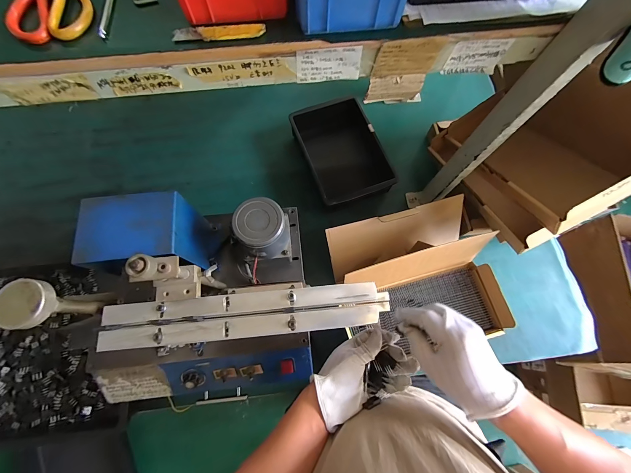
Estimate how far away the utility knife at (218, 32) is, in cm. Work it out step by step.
Opposite edges: (172, 35), (266, 30)
Physical span across the line of sight ≈ 10.9 cm
Apparent span = √((266 − 172)² + (35 − 30)²) = 94 px
Focal length ≈ 270 px
Distance = focal length × physical span / apparent span = 270 × 10.9 / 94 = 31.3 cm
